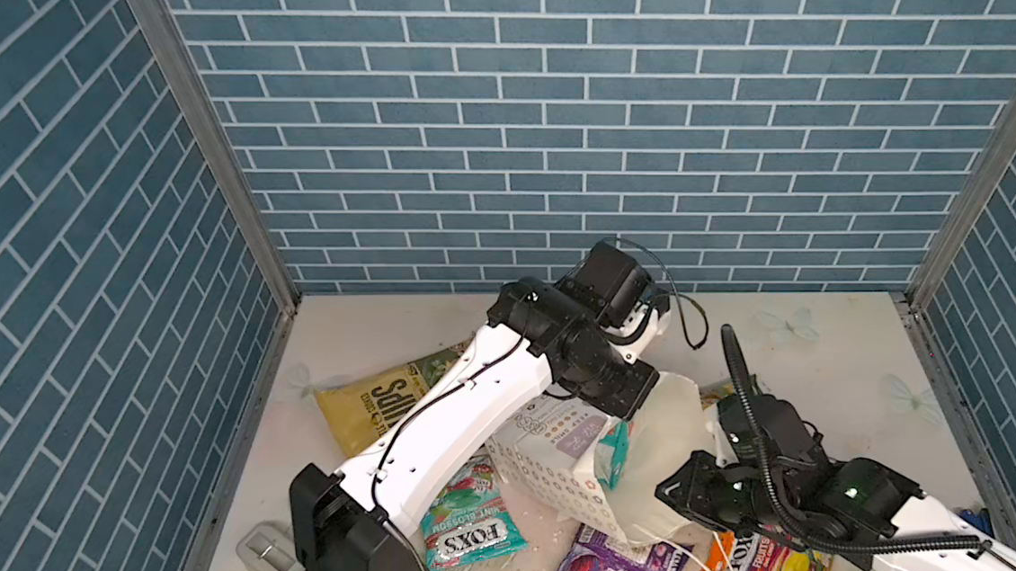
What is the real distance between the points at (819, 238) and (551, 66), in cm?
56.4
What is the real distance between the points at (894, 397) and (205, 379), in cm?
109.7
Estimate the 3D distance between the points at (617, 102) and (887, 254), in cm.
58.9
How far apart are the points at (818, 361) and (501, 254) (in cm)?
59.8
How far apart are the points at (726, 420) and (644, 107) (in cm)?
56.0
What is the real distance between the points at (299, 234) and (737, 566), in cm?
90.3
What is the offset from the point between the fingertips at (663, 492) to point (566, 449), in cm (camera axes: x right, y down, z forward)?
-11.4, -4.6, 3.3
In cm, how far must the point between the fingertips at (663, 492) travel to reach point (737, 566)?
19.1
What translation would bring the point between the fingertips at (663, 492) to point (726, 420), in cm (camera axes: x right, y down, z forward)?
3.9, -10.0, -16.2
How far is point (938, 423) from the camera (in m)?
1.073
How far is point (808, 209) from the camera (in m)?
1.127
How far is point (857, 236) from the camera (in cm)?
117.7
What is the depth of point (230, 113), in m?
0.990
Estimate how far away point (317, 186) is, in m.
1.095
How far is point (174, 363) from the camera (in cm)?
92.4
